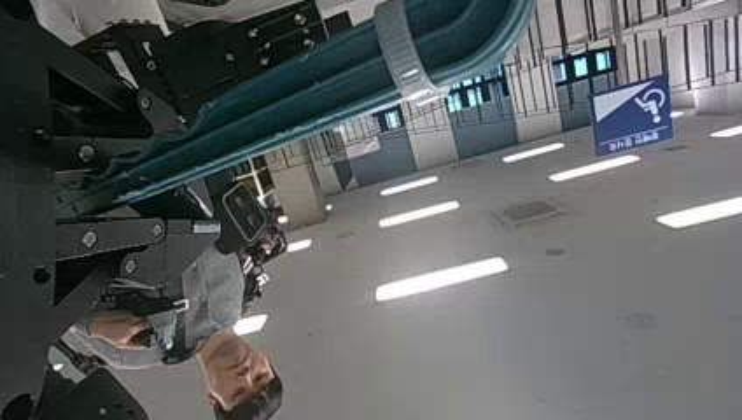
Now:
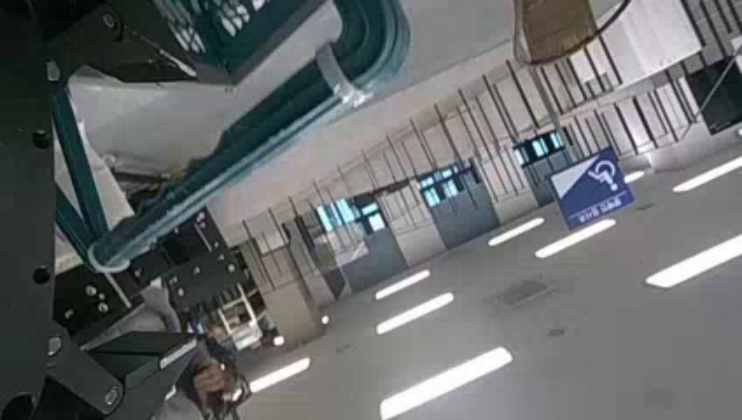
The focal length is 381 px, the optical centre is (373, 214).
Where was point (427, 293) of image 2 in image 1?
[434, 197]
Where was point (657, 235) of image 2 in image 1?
[680, 177]
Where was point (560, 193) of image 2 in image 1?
[599, 116]
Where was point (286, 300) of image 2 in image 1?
[294, 182]
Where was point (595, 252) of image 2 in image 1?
[612, 185]
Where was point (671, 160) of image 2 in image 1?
[719, 102]
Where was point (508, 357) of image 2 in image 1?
[504, 267]
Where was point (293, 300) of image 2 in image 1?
[301, 183]
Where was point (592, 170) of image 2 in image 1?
[639, 97]
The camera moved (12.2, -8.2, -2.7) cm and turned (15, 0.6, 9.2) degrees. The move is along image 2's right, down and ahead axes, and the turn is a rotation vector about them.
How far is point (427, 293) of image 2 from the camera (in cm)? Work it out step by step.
Same point in image 1: (434, 197)
Lens distortion: small
Without the rotation = (434, 197) rotated by (-15, -0.6, -9.2) degrees = (436, 288)
Disparity in x = 436 − 427 = 9 px, too small to triangulate
Depth by eye ≈ 632.2 cm
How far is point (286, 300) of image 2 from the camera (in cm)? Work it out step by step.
Same point in image 1: (294, 182)
Lens distortion: small
Without the rotation = (294, 182) rotated by (-15, -0.6, -9.2) degrees = (292, 296)
Disparity in x = 292 − 286 = 6 px, too small to triangulate
Depth by eye ≈ 652.7 cm
